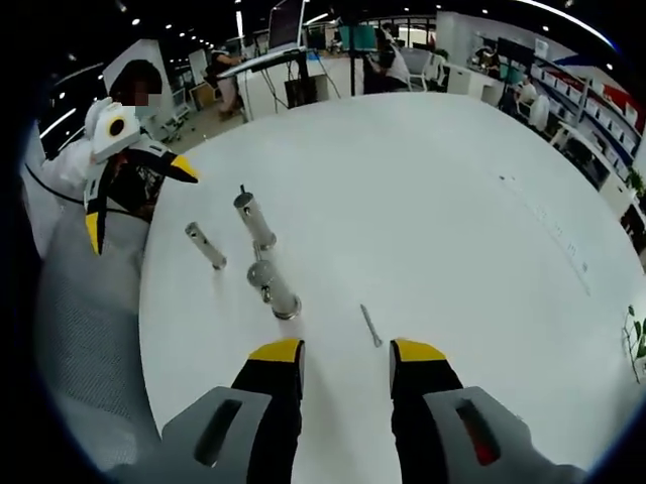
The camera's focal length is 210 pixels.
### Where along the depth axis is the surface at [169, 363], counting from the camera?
roughly 0.145 m

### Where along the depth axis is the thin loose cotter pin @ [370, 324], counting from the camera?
roughly 0.167 m

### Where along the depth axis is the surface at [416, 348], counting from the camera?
roughly 0.091 m

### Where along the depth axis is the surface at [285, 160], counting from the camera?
roughly 0.322 m

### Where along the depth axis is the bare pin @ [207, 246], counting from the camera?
roughly 0.182 m

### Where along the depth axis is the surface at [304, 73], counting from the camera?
roughly 0.627 m

